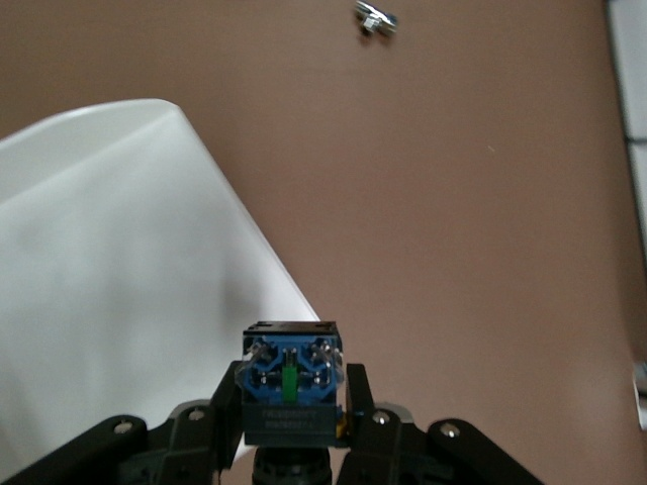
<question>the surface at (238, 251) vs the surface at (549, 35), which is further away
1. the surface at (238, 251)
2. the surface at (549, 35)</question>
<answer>2.</answer>
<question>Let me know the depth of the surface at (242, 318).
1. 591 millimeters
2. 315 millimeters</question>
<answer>2.</answer>
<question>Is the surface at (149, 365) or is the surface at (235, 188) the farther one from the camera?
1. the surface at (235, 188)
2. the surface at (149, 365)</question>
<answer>1.</answer>
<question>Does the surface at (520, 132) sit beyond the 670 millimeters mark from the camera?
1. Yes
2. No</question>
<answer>2.</answer>
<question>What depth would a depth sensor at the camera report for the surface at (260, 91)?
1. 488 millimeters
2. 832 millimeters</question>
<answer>1.</answer>
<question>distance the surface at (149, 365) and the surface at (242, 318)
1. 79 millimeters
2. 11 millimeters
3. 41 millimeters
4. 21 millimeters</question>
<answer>1.</answer>
